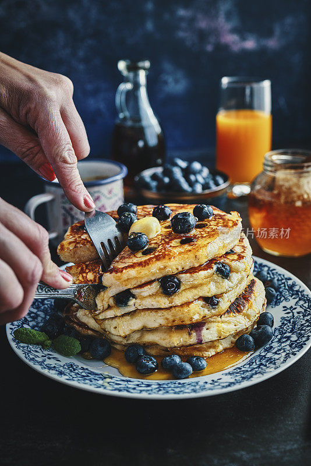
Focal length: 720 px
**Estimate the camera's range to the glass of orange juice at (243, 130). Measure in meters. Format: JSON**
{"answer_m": 0.993}

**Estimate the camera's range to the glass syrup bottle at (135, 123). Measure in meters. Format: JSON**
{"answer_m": 0.965}

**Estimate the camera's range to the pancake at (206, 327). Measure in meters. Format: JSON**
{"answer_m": 0.642}

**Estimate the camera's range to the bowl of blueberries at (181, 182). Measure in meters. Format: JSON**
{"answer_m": 0.873}

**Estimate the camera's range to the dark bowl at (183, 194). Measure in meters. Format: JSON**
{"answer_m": 0.848}

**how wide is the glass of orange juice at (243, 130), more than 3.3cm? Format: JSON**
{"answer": true}

